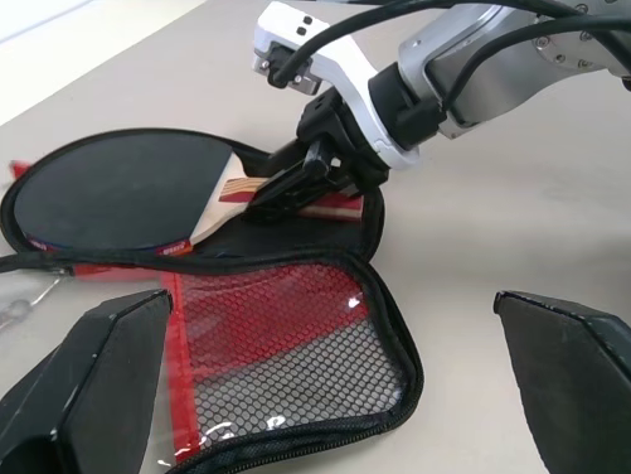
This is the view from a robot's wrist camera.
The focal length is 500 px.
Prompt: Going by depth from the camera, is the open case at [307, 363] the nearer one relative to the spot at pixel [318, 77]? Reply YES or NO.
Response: YES.

